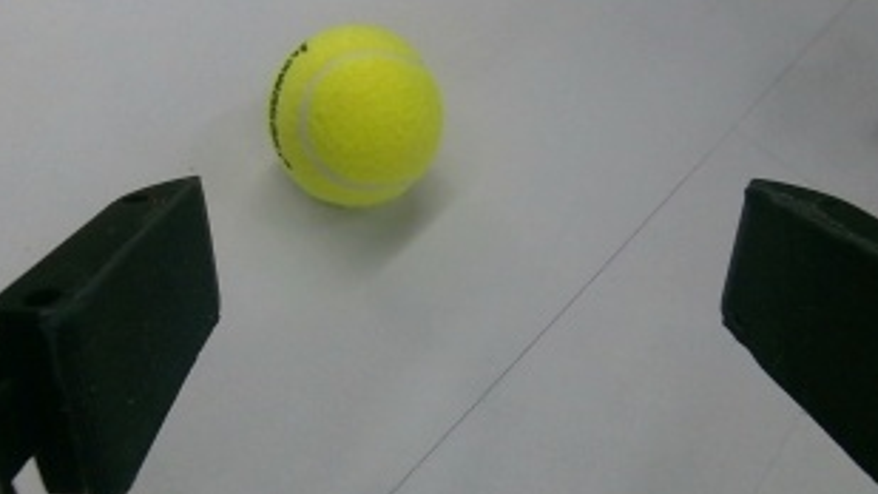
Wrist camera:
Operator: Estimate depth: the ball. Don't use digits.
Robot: eight inches
